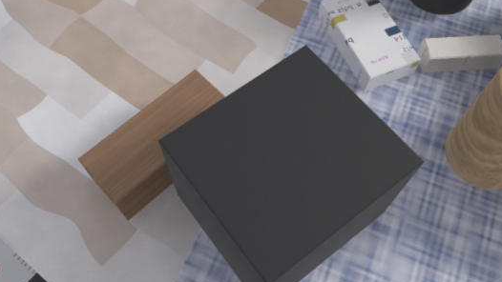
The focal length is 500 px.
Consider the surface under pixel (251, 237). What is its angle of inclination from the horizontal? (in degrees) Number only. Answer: 0
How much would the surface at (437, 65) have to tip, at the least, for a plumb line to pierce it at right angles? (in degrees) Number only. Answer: 90
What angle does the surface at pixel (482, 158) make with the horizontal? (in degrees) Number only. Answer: 90
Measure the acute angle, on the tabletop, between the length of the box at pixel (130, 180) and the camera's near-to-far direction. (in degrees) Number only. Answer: 45
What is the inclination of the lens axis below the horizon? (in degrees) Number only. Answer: 65
